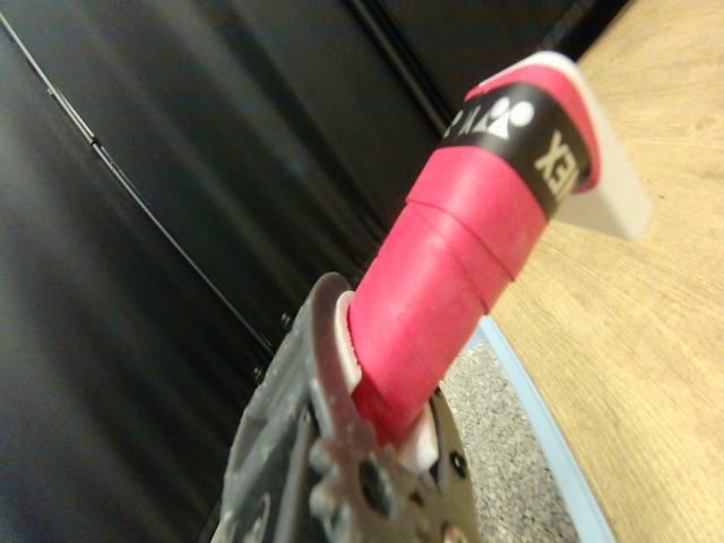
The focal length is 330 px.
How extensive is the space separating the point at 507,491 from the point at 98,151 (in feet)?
2.344

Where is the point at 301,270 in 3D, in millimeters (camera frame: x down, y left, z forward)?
(62, 88, 683)

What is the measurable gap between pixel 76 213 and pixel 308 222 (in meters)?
0.389

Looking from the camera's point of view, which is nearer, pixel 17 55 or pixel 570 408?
pixel 570 408

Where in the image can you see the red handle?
(453,284)

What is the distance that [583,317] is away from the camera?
0.726ft

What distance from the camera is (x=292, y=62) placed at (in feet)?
1.994

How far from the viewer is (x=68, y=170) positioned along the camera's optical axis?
579 mm

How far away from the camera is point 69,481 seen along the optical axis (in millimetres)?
499

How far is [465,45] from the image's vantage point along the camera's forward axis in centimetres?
60.5

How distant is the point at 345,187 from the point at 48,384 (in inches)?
22.71

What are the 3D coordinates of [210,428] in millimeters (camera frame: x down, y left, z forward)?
(339, 242, 616)

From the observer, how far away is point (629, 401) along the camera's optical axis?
0.543 feet

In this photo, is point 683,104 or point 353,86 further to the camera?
point 353,86

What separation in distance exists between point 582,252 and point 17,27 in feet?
2.966

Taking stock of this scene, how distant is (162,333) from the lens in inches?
23.74

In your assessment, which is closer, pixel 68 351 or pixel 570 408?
pixel 570 408

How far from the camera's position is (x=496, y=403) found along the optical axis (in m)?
0.219
